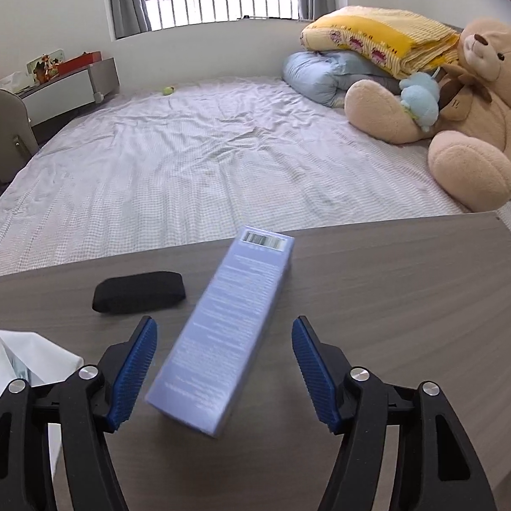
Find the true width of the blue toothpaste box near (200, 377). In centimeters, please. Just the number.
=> 4.5
